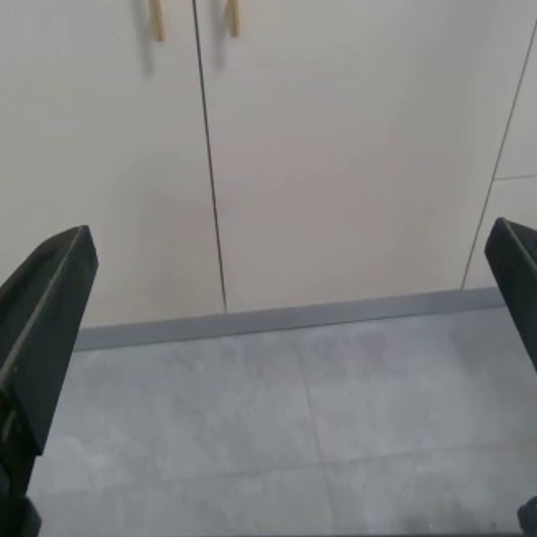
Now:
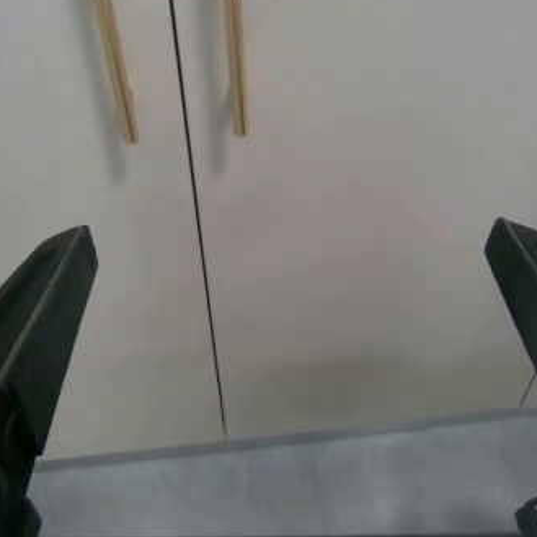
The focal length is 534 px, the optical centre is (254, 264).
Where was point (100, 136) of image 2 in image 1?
[142, 31]
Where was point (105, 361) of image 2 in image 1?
[135, 222]
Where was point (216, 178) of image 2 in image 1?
[218, 67]
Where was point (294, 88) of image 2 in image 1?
[270, 0]
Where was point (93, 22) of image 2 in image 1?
out of view
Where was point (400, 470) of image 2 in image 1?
[368, 349]
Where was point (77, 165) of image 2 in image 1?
[125, 53]
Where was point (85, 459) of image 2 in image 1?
[111, 338]
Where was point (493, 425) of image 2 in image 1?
[446, 318]
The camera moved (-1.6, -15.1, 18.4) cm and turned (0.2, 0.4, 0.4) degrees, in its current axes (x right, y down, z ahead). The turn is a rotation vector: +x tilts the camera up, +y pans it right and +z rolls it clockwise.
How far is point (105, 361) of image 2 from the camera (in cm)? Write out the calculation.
Same point in image 1: (135, 222)
Lens distortion: small
With the camera's turn undone = (135, 222) rotated by (-0.2, -0.4, -0.4) degrees = (131, 225)
Parallax in y = 225 - 361 = -136 px
Pixels from centre = 225 - 264 = -39 px
Depth = (focal length * move down - pixels from centre * move ahead) / parallax = (534 * (-15.1) - (-39) * 18.4) / (-136) = (-8063.4 - (-717.6)) / (-136) = -7345.8 / (-136) = 54.0 cm
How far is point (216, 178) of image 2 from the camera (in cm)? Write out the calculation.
Same point in image 1: (218, 67)
Lens distortion: small
With the camera's turn undone = (218, 67) rotated by (-0.2, -0.4, -0.4) degrees = (213, 69)
Parallax in y = 69 - 178 = -109 px
Pixels from centre = 69 - 264 = -195 px
Depth = (focal length * move down - pixels from centre * move ahead) / parallax = (534 * (-15.1) - (-195) * 18.4) / (-109) = (-8063.4 - (-3588)) / (-109) = -4475.4 / (-109) = 41.1 cm
